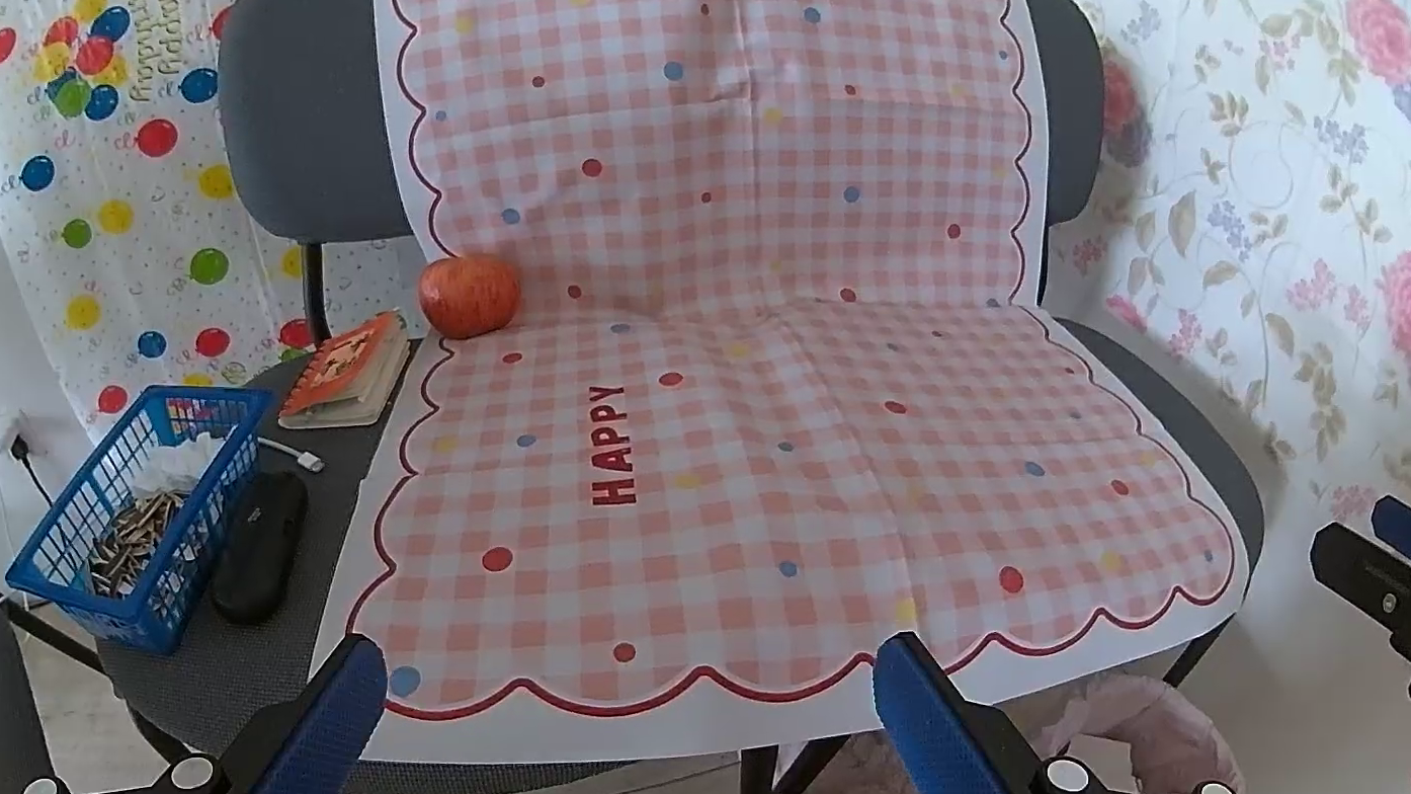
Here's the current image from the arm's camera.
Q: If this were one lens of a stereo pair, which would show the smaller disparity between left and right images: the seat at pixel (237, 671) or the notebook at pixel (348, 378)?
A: the notebook
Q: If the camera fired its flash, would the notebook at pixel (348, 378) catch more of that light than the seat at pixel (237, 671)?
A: no
